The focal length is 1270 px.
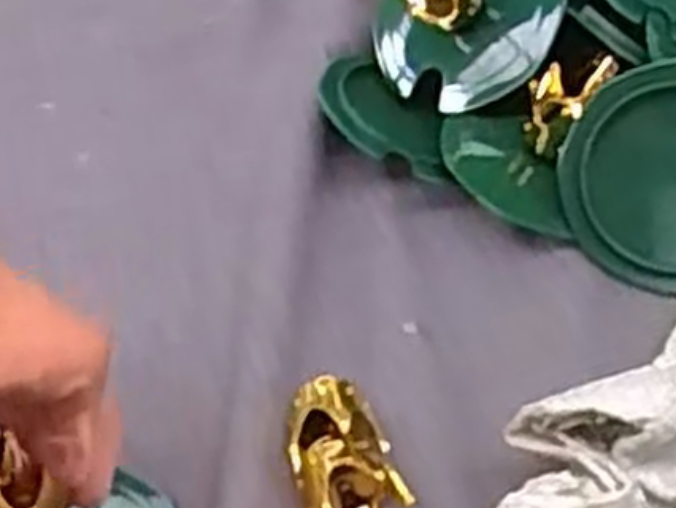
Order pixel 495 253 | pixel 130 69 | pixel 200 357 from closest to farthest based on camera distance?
pixel 200 357 < pixel 495 253 < pixel 130 69

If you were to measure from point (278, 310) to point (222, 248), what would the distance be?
0.108 ft

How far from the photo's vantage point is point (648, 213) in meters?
0.416

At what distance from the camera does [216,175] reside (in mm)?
452

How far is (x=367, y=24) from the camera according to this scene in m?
0.506

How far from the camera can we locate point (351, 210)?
1.454ft

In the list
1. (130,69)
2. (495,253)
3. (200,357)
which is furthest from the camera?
(130,69)

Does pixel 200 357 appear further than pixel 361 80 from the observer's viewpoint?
No

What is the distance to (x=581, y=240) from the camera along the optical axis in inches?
16.68

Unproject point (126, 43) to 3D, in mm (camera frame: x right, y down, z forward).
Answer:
(-85, -85, 508)

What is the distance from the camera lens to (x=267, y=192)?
44.3 centimetres

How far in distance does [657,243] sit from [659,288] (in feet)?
0.048

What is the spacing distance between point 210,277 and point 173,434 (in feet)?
0.212

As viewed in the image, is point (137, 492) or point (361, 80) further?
point (361, 80)

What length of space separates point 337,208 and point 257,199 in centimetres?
2.8

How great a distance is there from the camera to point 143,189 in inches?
17.82

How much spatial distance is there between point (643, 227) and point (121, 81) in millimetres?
210

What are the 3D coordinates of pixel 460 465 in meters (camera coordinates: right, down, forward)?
(0.036, 0.062, 0.378)

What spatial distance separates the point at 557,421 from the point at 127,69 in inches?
9.53

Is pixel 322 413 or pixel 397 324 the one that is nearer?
pixel 322 413

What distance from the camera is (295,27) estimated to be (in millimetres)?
510

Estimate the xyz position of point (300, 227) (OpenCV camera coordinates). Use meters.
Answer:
(-0.013, -0.009, 0.434)

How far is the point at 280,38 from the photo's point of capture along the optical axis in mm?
506
